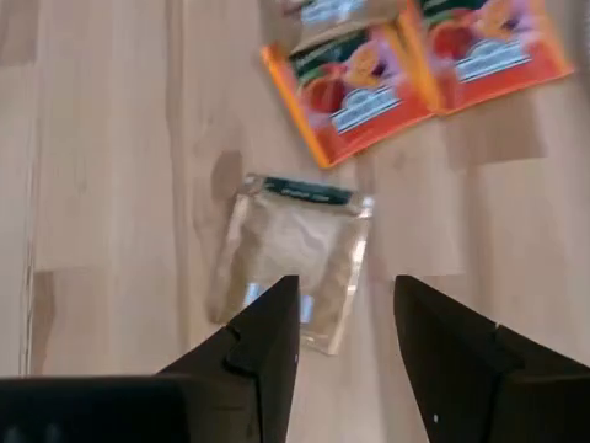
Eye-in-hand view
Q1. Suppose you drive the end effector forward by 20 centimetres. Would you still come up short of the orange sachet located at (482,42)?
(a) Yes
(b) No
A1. b

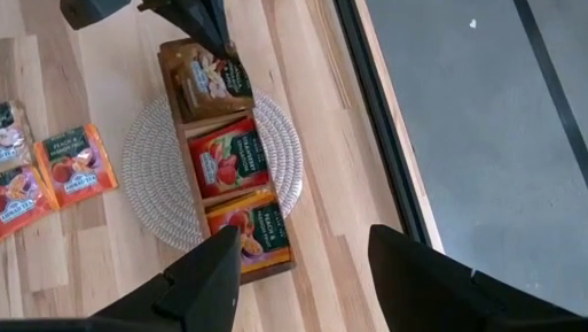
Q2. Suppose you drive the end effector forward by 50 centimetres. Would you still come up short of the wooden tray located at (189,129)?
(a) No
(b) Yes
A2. a

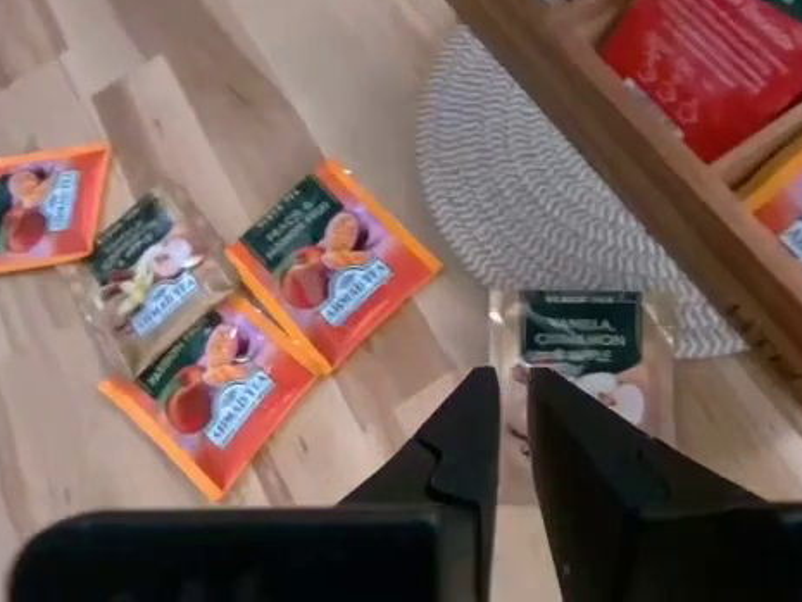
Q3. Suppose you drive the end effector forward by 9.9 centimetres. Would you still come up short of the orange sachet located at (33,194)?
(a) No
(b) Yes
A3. b

